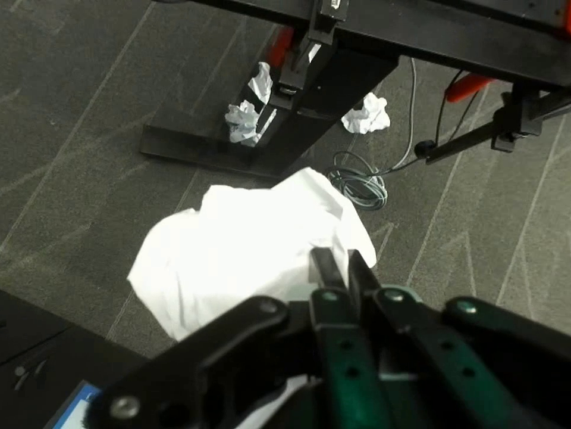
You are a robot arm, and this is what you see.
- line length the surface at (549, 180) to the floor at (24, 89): 150.7 cm.
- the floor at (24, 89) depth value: 103.1 cm.
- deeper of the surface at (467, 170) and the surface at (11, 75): The surface at (467, 170).
